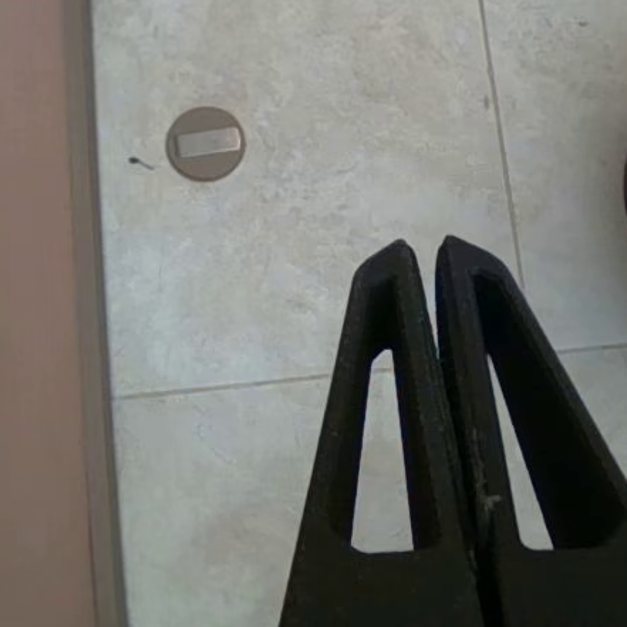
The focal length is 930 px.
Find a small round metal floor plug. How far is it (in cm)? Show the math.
Pixel: (202, 134)
Endpoints: (167, 144), (245, 144)
Span in pixels = 245 − 167 = 78 px
Actual span ≈ 5.9 cm
Distance from the camera = focal length × actual span ÷ span in pixels = 930 × 5.9 ÷ 78 = 70.3 cm
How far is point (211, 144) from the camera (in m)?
0.70
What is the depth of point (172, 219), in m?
0.69
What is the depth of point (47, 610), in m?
0.50
